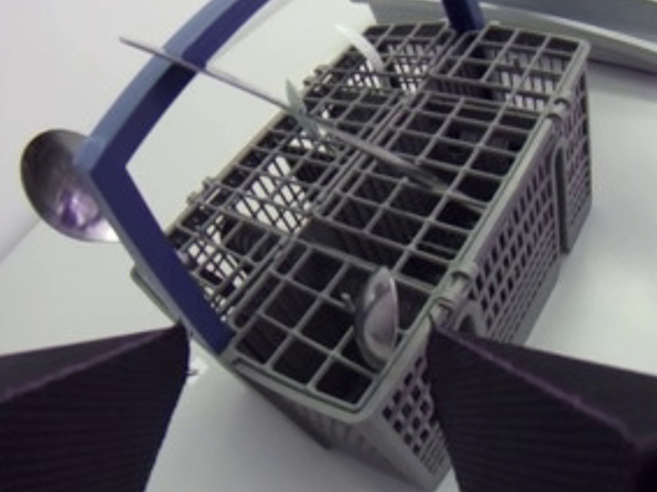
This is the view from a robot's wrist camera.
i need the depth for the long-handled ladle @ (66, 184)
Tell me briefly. Maybe 20.0 cm.
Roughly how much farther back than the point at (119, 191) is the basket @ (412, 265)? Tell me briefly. 4.6 cm more distance.
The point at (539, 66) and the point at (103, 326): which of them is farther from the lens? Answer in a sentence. The point at (103, 326) is farther.
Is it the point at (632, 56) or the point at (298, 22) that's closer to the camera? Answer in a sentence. The point at (632, 56) is closer.
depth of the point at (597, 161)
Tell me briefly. 33.3 cm.
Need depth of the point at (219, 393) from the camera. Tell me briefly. Maybe 32.9 cm.
